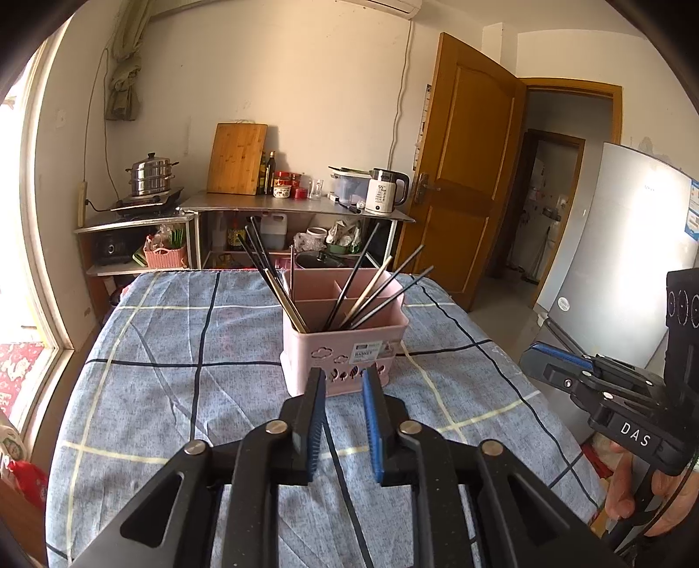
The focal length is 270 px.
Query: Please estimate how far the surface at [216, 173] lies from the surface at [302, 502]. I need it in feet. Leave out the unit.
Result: 5.3
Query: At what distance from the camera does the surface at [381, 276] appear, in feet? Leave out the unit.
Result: 1.2
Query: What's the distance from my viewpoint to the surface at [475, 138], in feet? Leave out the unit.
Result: 4.2
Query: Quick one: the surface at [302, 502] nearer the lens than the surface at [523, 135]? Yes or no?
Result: Yes.
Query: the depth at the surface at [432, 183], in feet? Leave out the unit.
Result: 4.6
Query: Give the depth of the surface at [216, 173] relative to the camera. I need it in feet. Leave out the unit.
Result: 4.3
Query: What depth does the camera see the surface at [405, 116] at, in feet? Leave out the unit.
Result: 4.7
